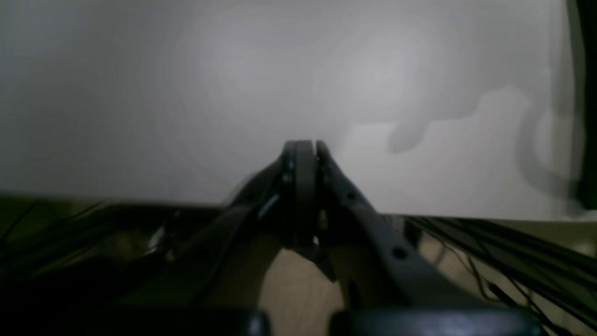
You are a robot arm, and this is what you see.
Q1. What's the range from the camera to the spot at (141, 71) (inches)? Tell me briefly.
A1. Somewhere near 6.3 inches.

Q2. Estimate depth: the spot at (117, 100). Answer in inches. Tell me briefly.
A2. Roughly 6.3 inches.

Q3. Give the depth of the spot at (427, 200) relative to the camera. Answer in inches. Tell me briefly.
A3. About 6.6 inches from the camera.

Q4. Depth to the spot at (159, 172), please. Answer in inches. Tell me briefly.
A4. Approximately 6.4 inches.

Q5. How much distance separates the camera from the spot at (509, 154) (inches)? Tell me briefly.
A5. 6.6 inches, roughly.

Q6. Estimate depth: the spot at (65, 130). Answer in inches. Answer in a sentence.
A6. The spot at (65, 130) sits about 6.3 inches away.

